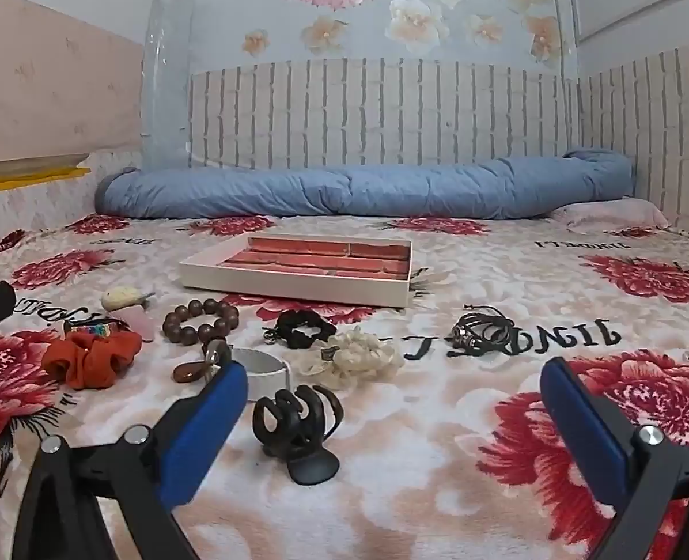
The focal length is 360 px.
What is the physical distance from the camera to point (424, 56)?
4.188 ft

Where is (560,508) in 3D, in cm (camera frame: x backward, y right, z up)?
(-12.9, 10.5, -12.2)

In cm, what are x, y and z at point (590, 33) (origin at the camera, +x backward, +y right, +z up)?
(-100.9, 106.9, 110.8)

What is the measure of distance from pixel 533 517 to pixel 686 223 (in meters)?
1.131

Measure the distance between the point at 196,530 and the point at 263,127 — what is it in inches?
60.97

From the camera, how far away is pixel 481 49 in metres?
1.233

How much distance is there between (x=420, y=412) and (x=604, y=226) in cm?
98.1

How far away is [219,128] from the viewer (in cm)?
145.0

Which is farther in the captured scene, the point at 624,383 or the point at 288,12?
the point at 288,12

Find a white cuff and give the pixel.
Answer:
[259, 368]

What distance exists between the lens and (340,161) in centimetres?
145.8

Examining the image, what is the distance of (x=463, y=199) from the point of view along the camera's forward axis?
3.348 feet

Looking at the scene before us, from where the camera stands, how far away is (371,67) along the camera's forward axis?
1.315 m

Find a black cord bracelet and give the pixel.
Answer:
[481, 330]

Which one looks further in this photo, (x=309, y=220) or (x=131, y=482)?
(x=309, y=220)

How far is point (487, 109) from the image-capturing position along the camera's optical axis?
132.3 centimetres

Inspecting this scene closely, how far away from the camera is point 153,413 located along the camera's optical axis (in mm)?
221

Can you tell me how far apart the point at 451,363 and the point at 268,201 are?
2.996ft

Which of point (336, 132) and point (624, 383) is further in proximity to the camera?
point (336, 132)

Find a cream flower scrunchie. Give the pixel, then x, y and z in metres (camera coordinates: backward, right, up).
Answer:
(360, 354), at (-0.263, 0.011, -0.055)
